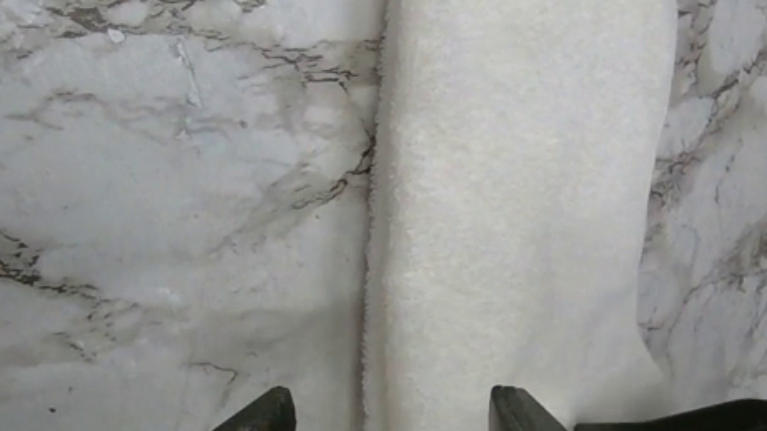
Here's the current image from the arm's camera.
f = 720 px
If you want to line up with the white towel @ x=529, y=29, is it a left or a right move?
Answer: Right.
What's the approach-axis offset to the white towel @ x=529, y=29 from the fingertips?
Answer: ~14.1 cm.
